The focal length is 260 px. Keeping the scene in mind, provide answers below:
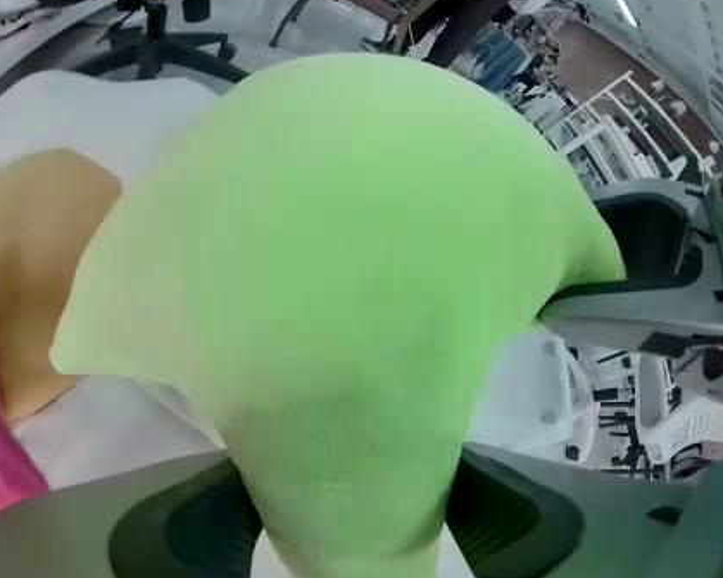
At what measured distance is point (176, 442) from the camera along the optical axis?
21.3 centimetres

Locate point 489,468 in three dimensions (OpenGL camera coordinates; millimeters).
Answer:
(35, -48, -56)

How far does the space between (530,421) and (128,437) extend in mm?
578

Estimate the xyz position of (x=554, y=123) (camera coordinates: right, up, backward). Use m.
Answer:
(3.262, 2.901, -3.475)

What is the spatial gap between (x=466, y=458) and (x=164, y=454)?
0.30 metres

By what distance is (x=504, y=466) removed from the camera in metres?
0.06

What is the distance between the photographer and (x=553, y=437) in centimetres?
35.5

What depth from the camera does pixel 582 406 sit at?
81.6 centimetres

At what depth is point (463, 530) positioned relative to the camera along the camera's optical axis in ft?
0.19

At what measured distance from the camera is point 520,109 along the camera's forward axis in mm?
3670

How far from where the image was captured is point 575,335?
0.344 ft

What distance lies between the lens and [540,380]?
438 mm

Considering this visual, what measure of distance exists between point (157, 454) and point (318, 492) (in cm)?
28.0

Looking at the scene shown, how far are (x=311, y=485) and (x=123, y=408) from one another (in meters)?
0.30

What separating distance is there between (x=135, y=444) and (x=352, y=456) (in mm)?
303

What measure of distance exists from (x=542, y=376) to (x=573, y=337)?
1.474 feet

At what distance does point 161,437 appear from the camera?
0.21 metres

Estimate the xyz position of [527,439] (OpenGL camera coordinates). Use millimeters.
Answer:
(271, -238, -337)
